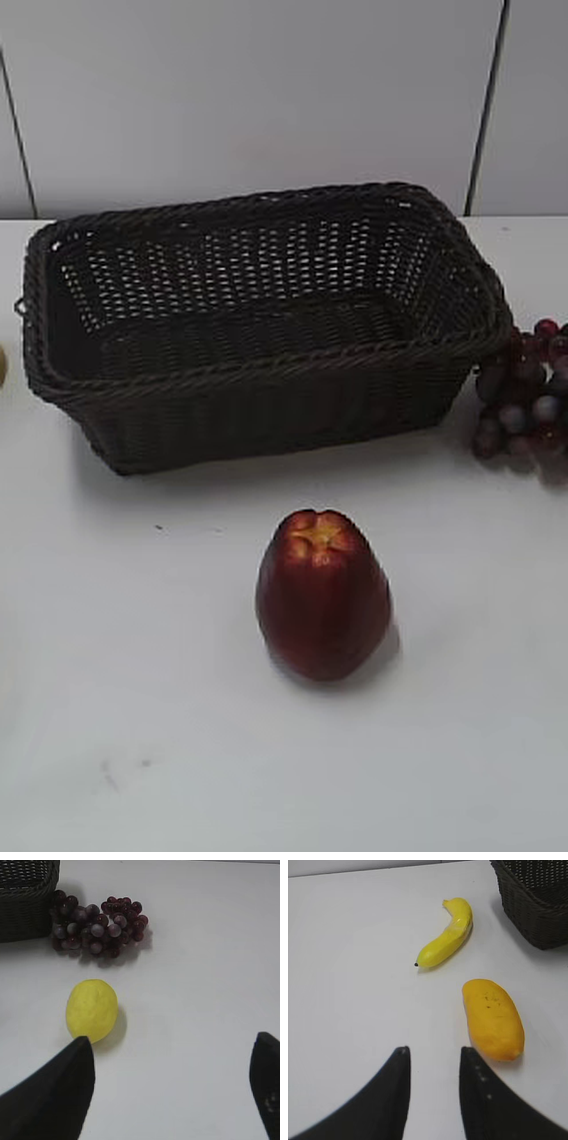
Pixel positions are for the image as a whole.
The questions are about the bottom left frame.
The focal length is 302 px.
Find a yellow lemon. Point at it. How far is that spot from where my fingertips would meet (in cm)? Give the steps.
Where the fingertips would meet: at (174, 1059), depth ≈ 12.1 cm
Yellow lemon: at (92, 1009), depth ≈ 33.2 cm
Ahead = object depth − fingertip depth = 33.2 − 12.1 = 21.1 cm
Right of the fingertips ≈ -9.2 cm
Down from the fingertips ≈ -1.1 cm
Straight-line distance = √(ahead² + right² + down²) = √(21.1² + (-9.2)² + (-1.1)²) = 23.0 cm
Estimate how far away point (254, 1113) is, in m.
0.329
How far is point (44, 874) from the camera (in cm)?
52.5
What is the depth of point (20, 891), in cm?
39.0
